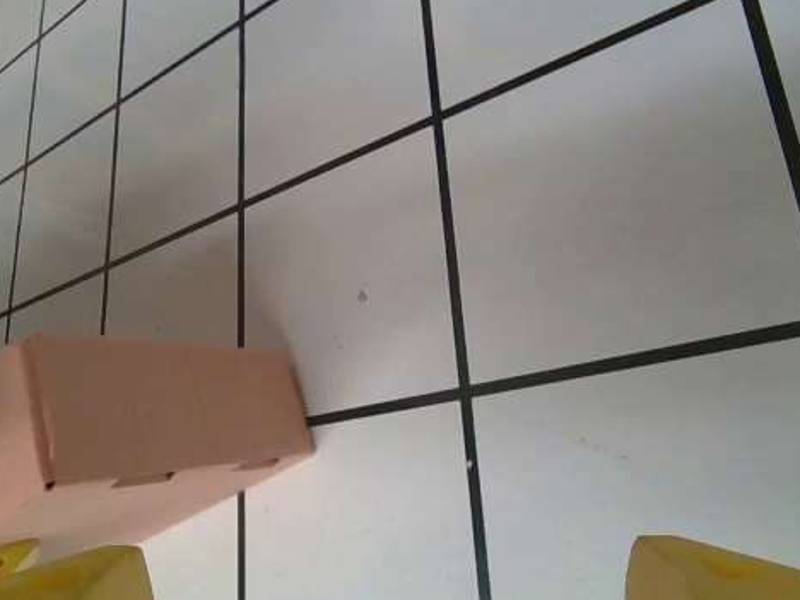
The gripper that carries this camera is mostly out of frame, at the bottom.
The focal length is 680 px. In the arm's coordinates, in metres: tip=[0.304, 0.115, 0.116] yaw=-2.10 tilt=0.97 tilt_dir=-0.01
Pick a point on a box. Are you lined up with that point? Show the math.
Box: at (84, 441)
Spot straight below the gripper: (624, 566)
Error right in the image ≈ -0.102 m
Error up in the image ≈ 0.032 m
Image right, in the arm's axes = (cos(yaw), sin(yaw)) = (cos(-2.10), sin(-2.10)) = (-0.505, -0.863)
Image up, in the arm's axes = (-sin(yaw), cos(yaw)) = (0.863, -0.505)
Move = error right × image right + error up × image up = -0.102 × (-0.505, -0.863) + 0.032 × (0.863, -0.505) = (0.079, 0.072) m
Goal = tip + move = (0.304, 0.115) + (0.079, 0.072) = (0.383, 0.187) m
Length of the move = √(0.079² + 0.072²) = 0.107 m
Lined up (within 0.02 m)? 0.107 ≥ 0.02, so no
